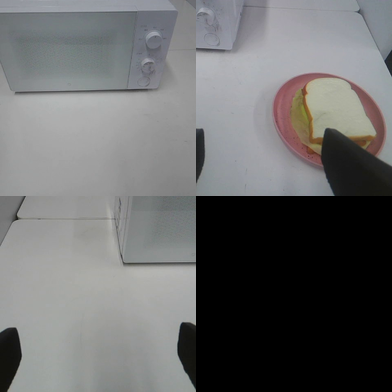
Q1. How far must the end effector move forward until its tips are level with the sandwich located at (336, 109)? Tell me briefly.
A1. The approach-axis offset between the TCP and the sandwich located at (336, 109) is 22.2 centimetres.

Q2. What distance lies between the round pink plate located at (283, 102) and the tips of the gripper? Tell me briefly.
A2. The round pink plate located at (283, 102) is located 30.5 centimetres from the end effector's fingertips.

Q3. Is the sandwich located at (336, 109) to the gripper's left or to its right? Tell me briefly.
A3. With respect to the fingers, the sandwich located at (336, 109) is located on the right.

